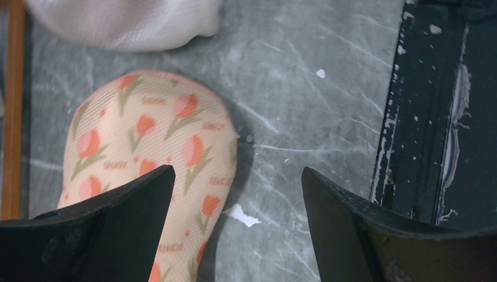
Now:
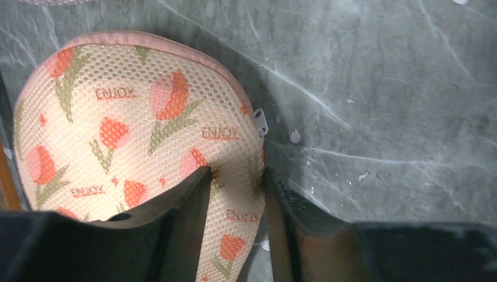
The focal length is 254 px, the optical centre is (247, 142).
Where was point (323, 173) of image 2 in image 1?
[265, 159]
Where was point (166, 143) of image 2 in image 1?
[177, 132]
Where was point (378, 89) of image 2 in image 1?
[291, 113]
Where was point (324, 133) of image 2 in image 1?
[266, 135]
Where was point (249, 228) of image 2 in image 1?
[224, 189]
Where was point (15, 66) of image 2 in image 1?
[47, 91]
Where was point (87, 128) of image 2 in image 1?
[130, 120]
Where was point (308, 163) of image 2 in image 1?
[256, 153]
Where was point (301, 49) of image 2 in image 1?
[253, 92]
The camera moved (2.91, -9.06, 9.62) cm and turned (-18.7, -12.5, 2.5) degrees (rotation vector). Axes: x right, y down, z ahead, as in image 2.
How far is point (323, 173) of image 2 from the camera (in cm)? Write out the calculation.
Match in image 1: (265, 159)
Lens distortion: small
Corrected for the turn = (265, 159) rotated by (18.7, 12.5, -2.5) degrees = (323, 71)
Shift in y = 71 - 173 = -102 px
Pixels from centre = 71 - 142 = -71 px
Depth = (focal length · move down - pixels from centre · move ahead) / shift = (254 · (-9.06) - (-71) · 9.62) / (-102) = (-2301.24 - (-683.02)) / (-102) = -1618.22 / (-102) = 15.9 cm
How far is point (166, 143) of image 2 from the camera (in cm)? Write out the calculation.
Match in image 1: (177, 132)
Lens distortion: small
Corrected for the turn = (177, 132) rotated by (18.7, 12.5, -2.5) degrees = (230, 48)
Shift in y = 48 - 143 = -95 px
Pixels from centre = 48 - 142 = -94 px
Depth = (focal length · move down - pixels from centre · move ahead) / shift = (254 · (-9.06) - (-94) · 9.62) / (-95) = (-2301.24 - (-904.28)) / (-95) = -1396.96 / (-95) = 14.7 cm
